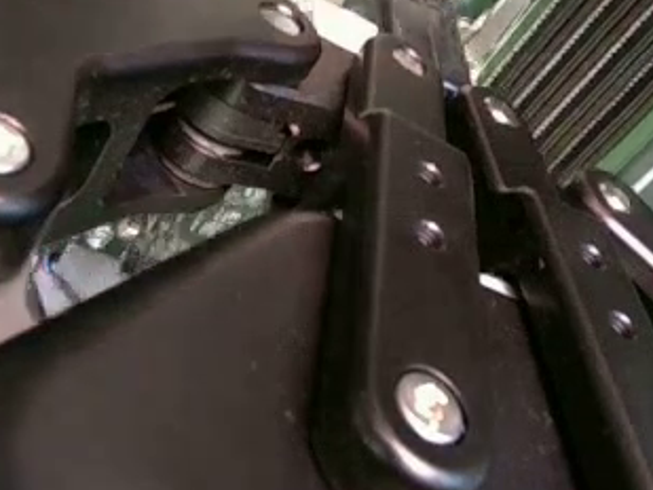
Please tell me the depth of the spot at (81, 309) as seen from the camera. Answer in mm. 72
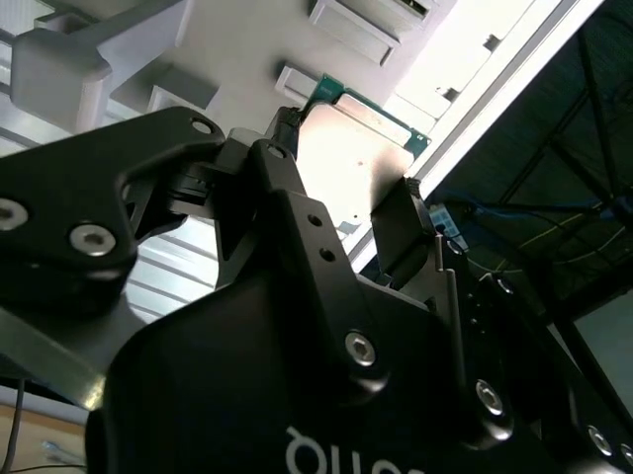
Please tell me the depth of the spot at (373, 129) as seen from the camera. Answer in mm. 141
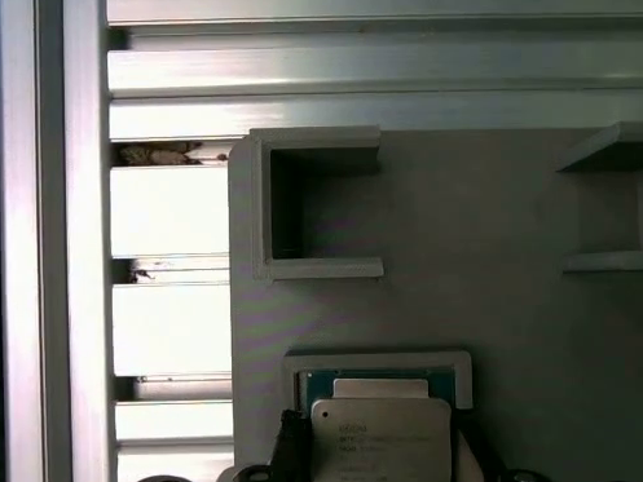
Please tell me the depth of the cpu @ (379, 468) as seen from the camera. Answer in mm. 149
